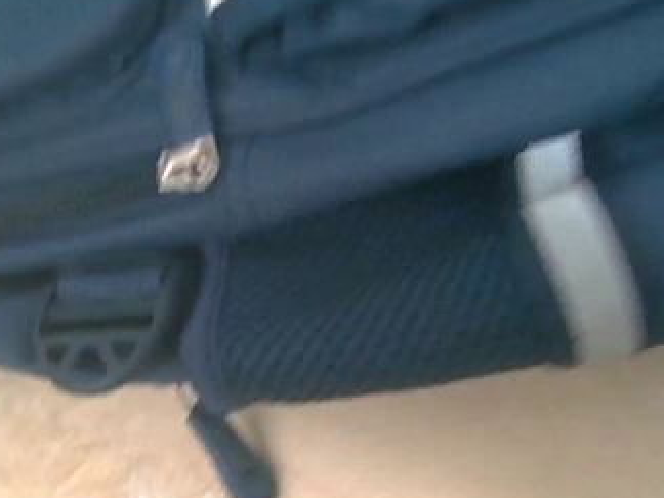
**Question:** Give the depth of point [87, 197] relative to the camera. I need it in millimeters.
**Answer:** I'd estimate 179 mm.

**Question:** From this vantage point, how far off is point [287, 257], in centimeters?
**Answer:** Depth: 16.7 cm.

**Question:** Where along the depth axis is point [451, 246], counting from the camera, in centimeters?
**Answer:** The camera is 15.2 cm from point [451, 246].

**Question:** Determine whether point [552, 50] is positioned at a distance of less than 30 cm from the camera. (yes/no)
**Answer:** yes

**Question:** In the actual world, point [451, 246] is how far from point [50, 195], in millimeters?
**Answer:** My estimate is 92 mm.

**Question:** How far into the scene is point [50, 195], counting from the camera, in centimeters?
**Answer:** About 18.1 cm.

